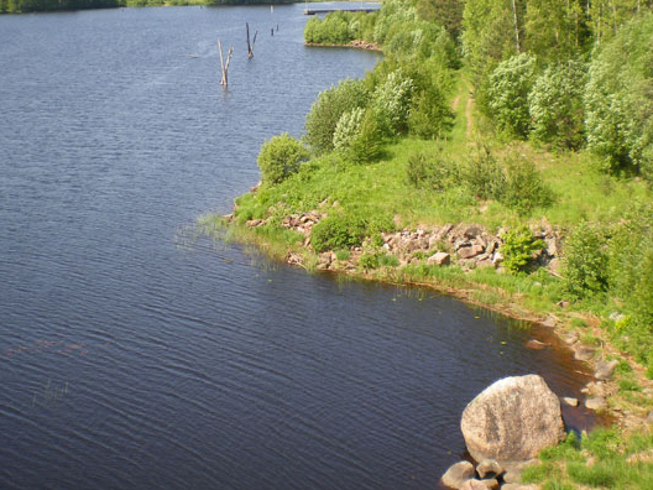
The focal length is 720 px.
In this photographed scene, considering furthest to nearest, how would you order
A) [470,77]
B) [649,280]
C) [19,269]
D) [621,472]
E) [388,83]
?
1. [470,77]
2. [388,83]
3. [19,269]
4. [649,280]
5. [621,472]

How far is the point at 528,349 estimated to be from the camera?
31838mm

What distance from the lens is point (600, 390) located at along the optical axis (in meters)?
28.3

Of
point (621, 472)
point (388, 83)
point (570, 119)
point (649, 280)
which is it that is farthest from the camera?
point (388, 83)

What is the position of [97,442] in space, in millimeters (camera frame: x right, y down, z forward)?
(-7922, 6811, 25444)

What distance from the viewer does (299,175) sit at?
49913mm

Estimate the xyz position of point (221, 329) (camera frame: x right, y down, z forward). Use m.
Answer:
(-4.77, 3.86, 33.37)

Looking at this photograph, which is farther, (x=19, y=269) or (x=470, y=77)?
(x=470, y=77)

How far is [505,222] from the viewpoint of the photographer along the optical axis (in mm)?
40529

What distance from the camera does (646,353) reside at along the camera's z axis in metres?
29.4

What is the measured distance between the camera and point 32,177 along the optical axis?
54.7 meters

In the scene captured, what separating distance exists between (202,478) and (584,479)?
12.1m

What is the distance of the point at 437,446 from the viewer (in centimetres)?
2533

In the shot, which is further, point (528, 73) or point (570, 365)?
point (528, 73)

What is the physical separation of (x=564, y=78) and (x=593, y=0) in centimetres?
851

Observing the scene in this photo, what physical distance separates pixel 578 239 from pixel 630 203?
16.4 feet

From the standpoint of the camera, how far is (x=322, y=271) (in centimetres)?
4107

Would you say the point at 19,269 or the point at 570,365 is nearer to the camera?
the point at 570,365

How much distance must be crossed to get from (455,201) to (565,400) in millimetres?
18039

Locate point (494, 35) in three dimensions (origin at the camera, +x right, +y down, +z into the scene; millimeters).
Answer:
(14126, -17662, 60212)

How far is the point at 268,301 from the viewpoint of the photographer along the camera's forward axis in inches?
1444

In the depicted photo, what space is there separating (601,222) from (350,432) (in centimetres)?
1984

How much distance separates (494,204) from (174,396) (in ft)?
74.7
